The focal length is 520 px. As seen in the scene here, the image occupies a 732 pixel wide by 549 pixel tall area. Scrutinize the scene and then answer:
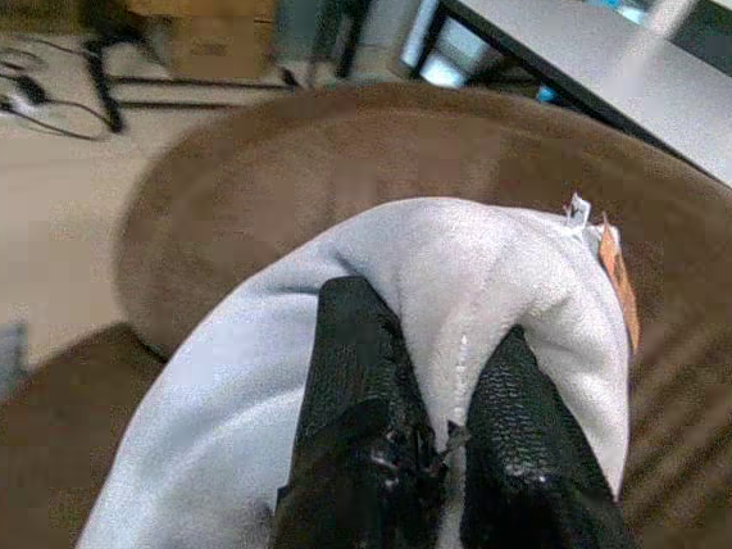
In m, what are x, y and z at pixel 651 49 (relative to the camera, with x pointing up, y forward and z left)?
(0.384, 0.860, -0.488)

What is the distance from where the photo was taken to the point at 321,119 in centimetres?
47.9

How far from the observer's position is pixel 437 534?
0.064 m

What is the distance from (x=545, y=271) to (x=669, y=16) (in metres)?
1.239

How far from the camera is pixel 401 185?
489 millimetres

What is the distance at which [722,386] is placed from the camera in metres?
0.395

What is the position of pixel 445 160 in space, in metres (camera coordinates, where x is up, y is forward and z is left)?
(0.108, 0.490, -0.076)

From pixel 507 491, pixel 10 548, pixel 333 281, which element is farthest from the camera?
pixel 10 548

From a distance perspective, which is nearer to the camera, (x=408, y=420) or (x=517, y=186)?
(x=408, y=420)

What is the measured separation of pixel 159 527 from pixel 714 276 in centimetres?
45.9

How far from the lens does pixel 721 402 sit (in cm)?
39.4

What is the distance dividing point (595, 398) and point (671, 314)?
398 millimetres

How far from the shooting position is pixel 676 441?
406 millimetres

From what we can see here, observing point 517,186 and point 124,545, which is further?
point 517,186

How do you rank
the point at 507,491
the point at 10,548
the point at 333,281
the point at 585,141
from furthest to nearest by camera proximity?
the point at 585,141, the point at 10,548, the point at 333,281, the point at 507,491

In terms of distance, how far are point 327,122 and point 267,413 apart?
16.41 inches

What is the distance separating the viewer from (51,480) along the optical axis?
0.434m

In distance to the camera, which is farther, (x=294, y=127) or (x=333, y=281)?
(x=294, y=127)

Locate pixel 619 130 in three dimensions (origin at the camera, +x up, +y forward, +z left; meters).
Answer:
(0.160, 0.562, -0.281)

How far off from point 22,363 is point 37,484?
19.9 centimetres

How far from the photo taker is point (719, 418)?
392mm

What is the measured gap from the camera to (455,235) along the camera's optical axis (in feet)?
0.234

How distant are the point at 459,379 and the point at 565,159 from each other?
0.471 m
